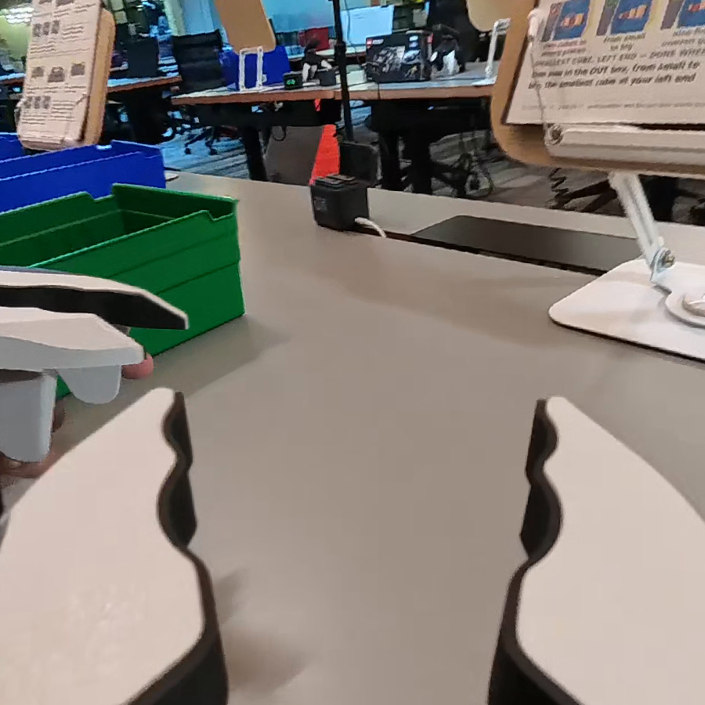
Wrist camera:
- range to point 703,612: 7.4 centimeters
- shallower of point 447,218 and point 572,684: point 572,684
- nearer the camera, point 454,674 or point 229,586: point 454,674
